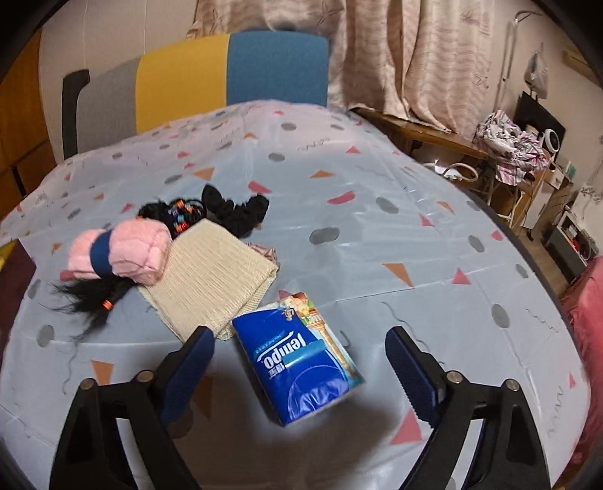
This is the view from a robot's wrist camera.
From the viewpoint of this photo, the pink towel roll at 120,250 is 14.2 cm away.
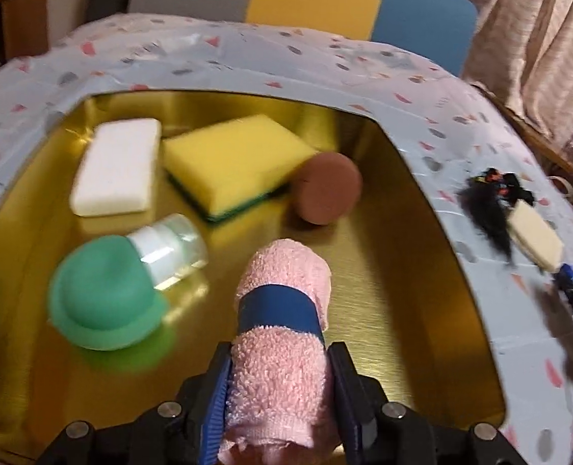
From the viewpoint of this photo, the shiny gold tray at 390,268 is 22.7 cm away.
